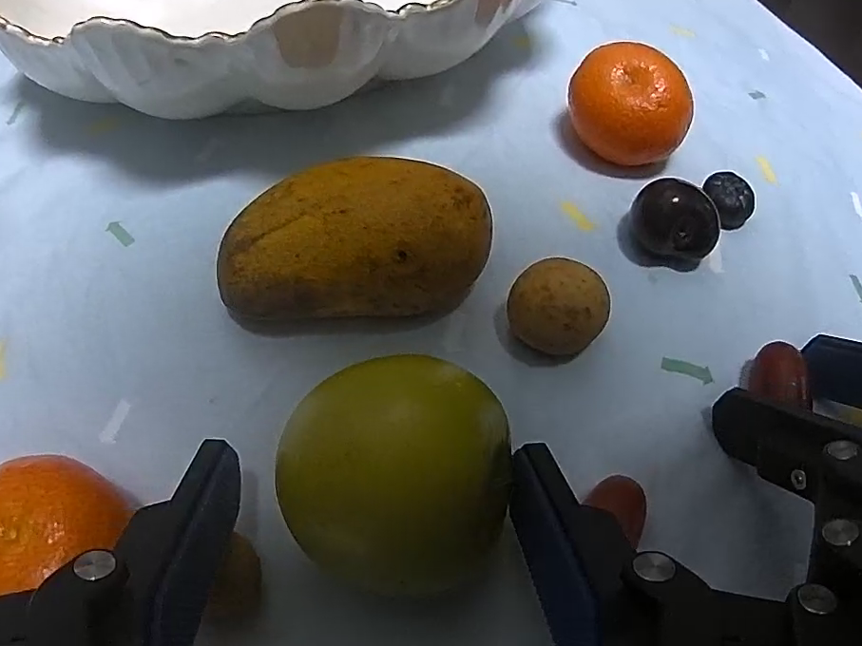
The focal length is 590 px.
Can I get the width of the mango at pixel (356, 237) (inches)? Reply in plain English. Answer: Around 1.7 inches, I'd say.
Need depth of the mango at pixel (356, 237) from the camera. Answer in inches. Reply in plain English. Answer: 5.6 inches from the camera.
Is the green apple's width under 0.84 inches? Return a boolean. Answer: false
Which is closer to the camera if you compare the light blue cloth and the green apple? Reply in plain English. Answer: I'd say the green apple.
